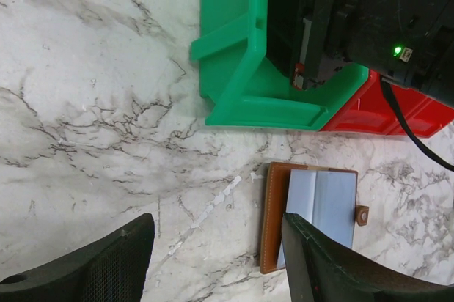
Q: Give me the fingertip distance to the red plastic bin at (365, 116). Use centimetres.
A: ~22.9 centimetres
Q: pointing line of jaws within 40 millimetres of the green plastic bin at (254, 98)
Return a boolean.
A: True
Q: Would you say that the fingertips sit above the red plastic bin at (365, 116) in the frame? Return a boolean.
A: False
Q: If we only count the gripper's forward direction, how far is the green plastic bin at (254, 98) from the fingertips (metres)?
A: ~0.110 metres
